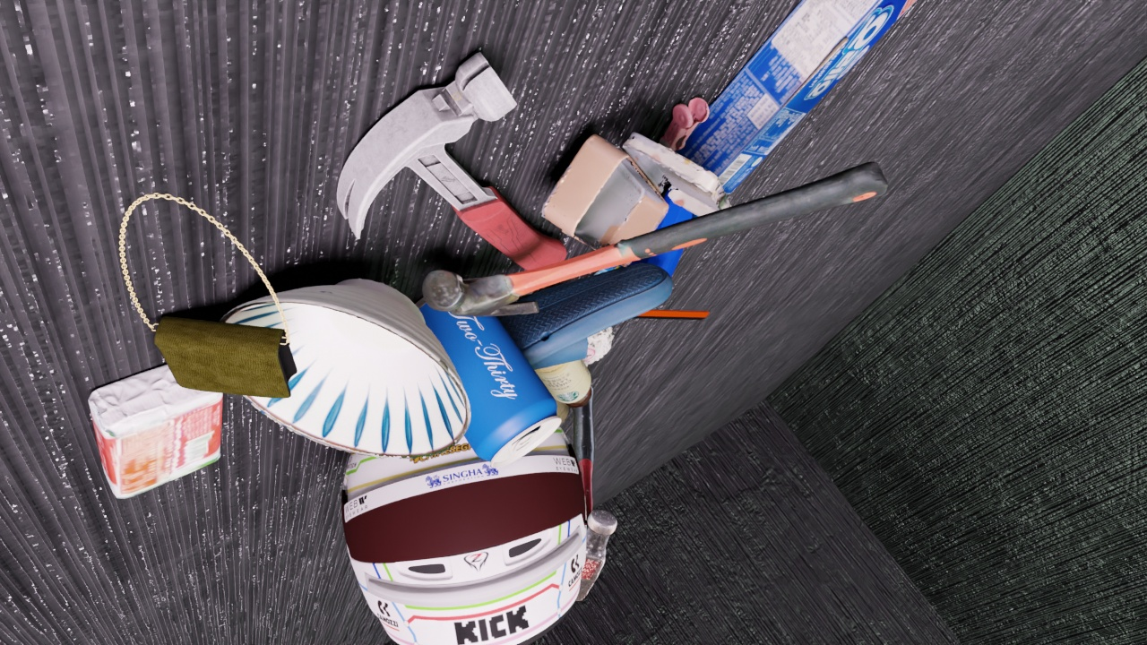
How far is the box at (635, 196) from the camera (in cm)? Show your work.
Edges: (542, 216), (701, 166)
True size across the view ≈ 13.8 cm
Size in the image = √((701 − 542)² + (216 − 166)²) = 167 px
Focal length ≈ 820 px
Distance = focal length × true size / size in the image = 820 × 13.8 / 167 = 67.8 cm
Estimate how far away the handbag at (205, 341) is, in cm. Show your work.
Edges: (146, 193), (263, 397)
True size across the view ≈ 13.2 cm
Size in the image = √((263 − 146)² + (397 − 193)²) = 235 px
Distance = focal length × true size / size in the image = 820 × 13.2 / 235 = 46.1 cm
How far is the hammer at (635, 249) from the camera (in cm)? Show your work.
Edges: (426, 302), (887, 188)
True size across the view ≈ 35.5 cm
Size in the image = √((887 − 426)² + (302 − 188)²) = 475 px
Distance = focal length × true size / size in the image = 820 × 35.5 / 475 = 61.3 cm
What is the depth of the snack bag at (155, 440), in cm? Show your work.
Edges: (97, 447), (222, 400)
True size across the view ≈ 9.2 cm
Size in the image = √((222 − 97)² + (447 − 400)²) = 134 px
Distance = focal length × true size / size in the image = 820 × 9.2 / 134 = 56.3 cm
